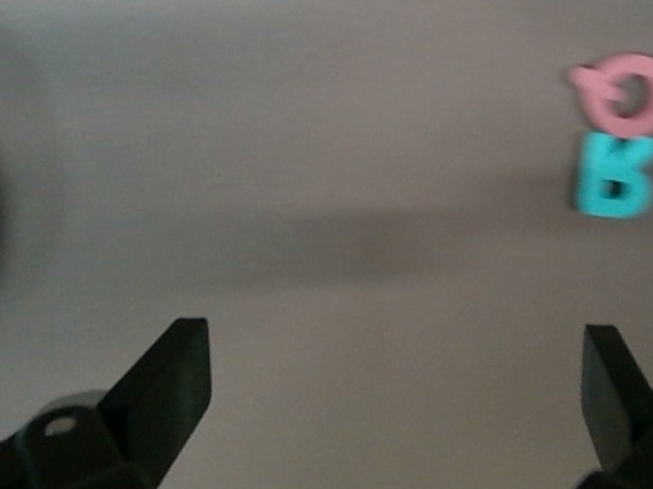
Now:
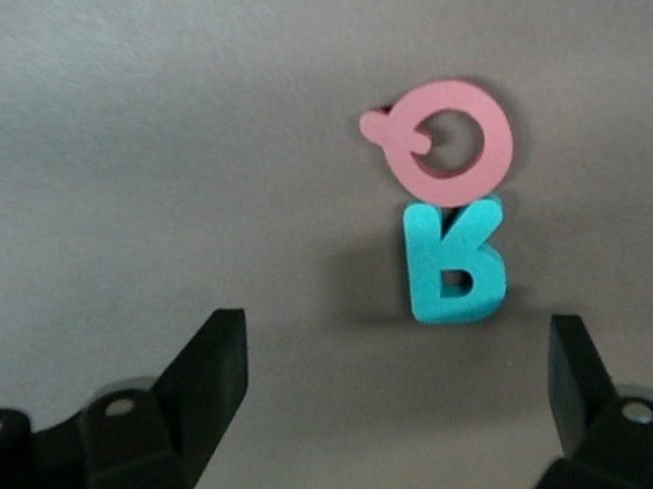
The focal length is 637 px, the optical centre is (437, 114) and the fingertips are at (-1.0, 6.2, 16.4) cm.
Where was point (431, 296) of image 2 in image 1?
[593, 196]
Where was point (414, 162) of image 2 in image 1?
[603, 105]
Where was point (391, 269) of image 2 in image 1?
[567, 174]
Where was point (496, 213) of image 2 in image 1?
out of view
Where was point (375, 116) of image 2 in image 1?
[580, 70]
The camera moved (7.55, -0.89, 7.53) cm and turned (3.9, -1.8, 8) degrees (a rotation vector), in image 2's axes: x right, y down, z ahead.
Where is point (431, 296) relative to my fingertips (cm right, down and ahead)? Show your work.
Same point in image 1: (593, 196)
Lens distortion: small
Corrected for the turn = (593, 196) rotated by (-3.9, 1.8, -8) degrees = (629, 217)
Shift in x = 629 - 431 = 198 px
Pixels from centre = 629 - 437 = 192 px
Depth = (focal length × move right - pixels from centre × move ahead) / shift = (637 × 7.55 - 192 × 7.53) / 198 = (4809.35 - 1445.76) / 198 = 3363.59 / 198 = 17.0 cm
Right of the camera = (x - centre x) × depth / focal length = (431 - 437) × 17.0 / 637 = -0.2 cm
Down from the camera = (y - centre y) × depth / focal length = (296 - 114) × 17.0 / 637 = 4.9 cm
From the fingertips = (right, down, depth) - fingertips = (-0.2, 4.9, 17.0) - (-1.0, 6.2, 16.4) = (0.8, -1.3, 0.6) cm
Between the fingers? maybe
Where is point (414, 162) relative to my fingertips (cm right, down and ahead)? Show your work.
Same point in image 1: (603, 105)
Lens distortion: small
Corrected for the turn = (603, 105) rotated by (-3.9, 1.8, -8) degrees = (625, 124)
Shift in x = 625 - 414 = 211 px
Pixels from centre = 625 - 437 = 188 px
Depth = (focal length × move right - pixels from centre × move ahead) / shift = (637 × 7.55 - 188 × 7.53) / 211 = (4809.35 - 1415.64) / 211 = 3393.71 / 211 = 16.1 cm
Right of the camera = (x - centre x) × depth / focal length = (414 - 437) × 16.1 / 637 = -0.6 cm
Down from the camera = (y - centre y) × depth / focal length = (162 - 114) × 16.1 / 637 = 1.2 cm
From the fingertips = (right, down, depth) - fingertips = (-0.6, 1.2, 16.1) - (-1.0, 6.2, 16.4) = (0.4, -5.0, -0.3) cm
Between the fingers? no
